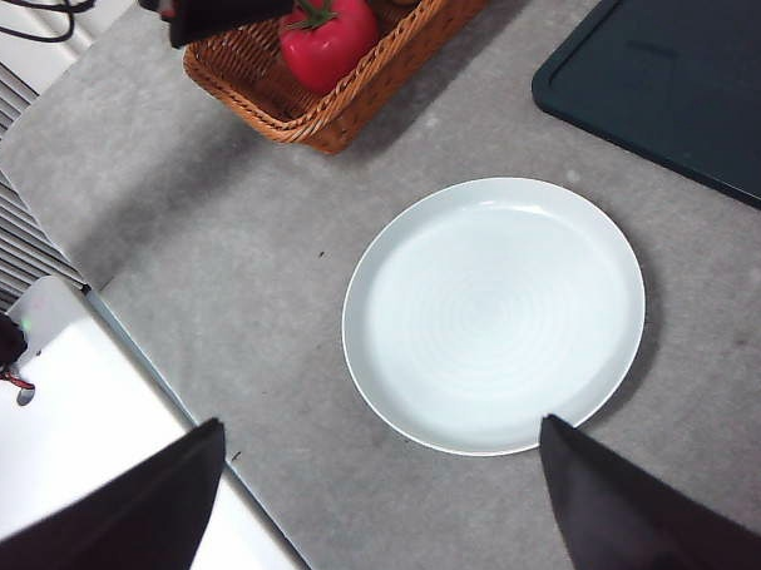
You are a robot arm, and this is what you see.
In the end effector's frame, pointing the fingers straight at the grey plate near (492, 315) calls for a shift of 2.7 in to the right and 2.6 in down.
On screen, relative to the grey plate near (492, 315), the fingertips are lower.
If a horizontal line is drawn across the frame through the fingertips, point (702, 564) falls below it.
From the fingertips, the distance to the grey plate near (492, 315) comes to 9.7 in.
